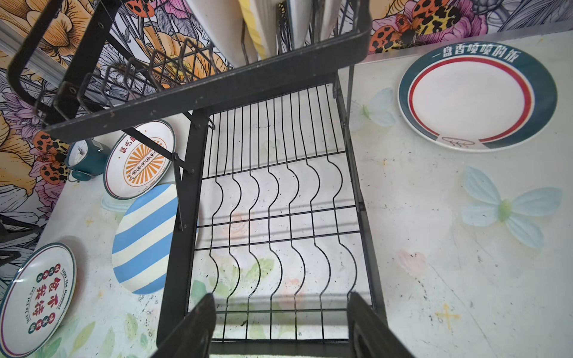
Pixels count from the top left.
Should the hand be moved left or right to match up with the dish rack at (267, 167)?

Left

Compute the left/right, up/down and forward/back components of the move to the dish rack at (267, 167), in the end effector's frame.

Left by 2.1 centimeters, down by 4.7 centimeters and forward by 29.3 centimeters

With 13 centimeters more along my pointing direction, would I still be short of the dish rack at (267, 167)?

Yep

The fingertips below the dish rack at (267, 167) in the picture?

Yep

